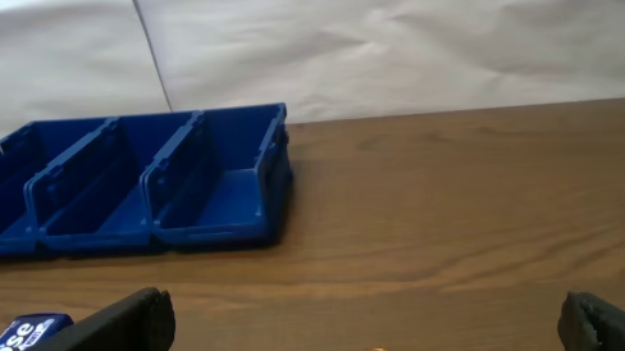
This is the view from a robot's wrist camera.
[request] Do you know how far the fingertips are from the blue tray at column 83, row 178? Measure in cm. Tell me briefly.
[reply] Roughly 41.5 centimetres.
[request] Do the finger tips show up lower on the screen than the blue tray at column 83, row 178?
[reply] Yes.
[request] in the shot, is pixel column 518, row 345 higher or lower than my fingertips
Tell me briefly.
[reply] Pixel column 518, row 345 is lower in the shot.
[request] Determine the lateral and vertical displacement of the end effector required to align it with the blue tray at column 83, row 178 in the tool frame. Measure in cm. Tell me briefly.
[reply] Go 28.4 centimetres to the left and 13.0 centimetres down.
